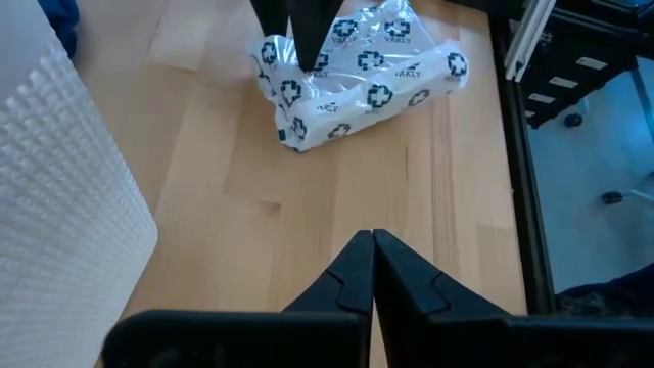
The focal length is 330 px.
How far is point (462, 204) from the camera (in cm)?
31.6
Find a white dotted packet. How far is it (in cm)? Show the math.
Position in the image: (384, 70)
Opposite edges: (269, 99), (431, 39)
Size in the image = √((431 - 269)² + (99 - 39)²) = 173 px
Physical size ≈ 16.3 cm
Distance = focal length × physical size / size in the image = 330 × 16.3 / 173 = 31.1 cm
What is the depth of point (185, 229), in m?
0.250
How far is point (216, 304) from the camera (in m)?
0.237
